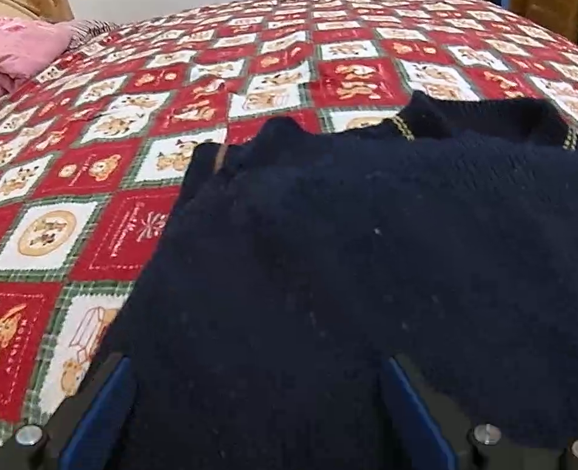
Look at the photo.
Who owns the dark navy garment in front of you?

Can't tell from the photo.

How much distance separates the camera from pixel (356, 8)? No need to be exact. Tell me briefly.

About 74 cm.

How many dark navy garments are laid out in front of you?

One.

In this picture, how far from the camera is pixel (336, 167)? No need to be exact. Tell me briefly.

Close to 19 cm.

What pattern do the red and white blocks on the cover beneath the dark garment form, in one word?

Checkered

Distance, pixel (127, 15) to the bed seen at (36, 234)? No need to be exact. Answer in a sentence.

It comes to 191 cm.

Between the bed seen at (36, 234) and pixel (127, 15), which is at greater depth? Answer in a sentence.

Pixel (127, 15), it's more distant.

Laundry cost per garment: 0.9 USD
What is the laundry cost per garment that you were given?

The laundry cost is 0.9 USD per garment.

